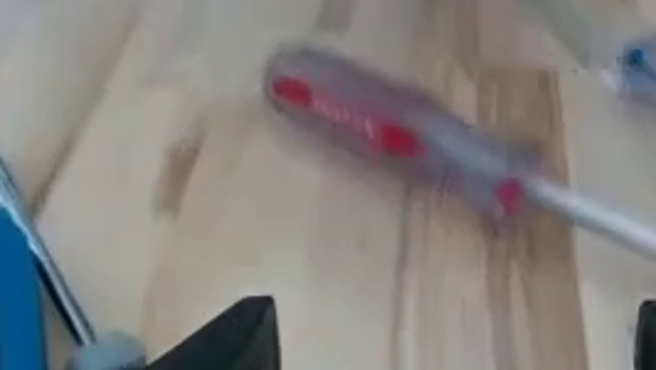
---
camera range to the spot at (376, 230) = 27 centimeters
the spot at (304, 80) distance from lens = 28 centimeters
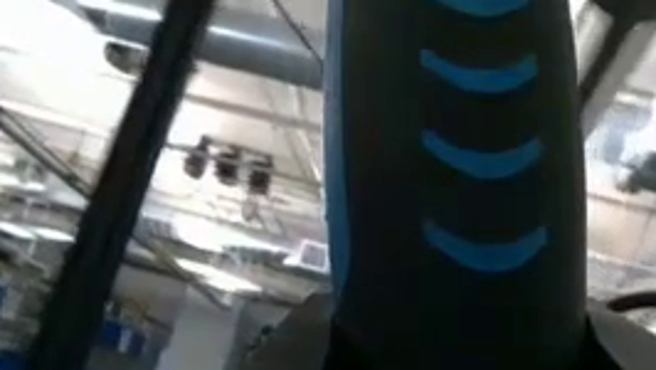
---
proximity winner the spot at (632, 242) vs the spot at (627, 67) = the spot at (627, 67)
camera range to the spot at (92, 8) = 310 centimeters
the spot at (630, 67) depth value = 198 centimeters
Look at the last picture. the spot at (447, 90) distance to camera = 9 centimeters
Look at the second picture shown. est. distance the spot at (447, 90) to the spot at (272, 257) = 461 centimeters
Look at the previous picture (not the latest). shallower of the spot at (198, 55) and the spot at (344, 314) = the spot at (344, 314)
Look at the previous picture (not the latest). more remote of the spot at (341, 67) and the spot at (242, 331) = the spot at (341, 67)
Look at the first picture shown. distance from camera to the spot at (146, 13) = 35 centimeters
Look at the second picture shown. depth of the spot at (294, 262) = 468 centimeters
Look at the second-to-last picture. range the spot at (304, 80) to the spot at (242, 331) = 20 centimeters
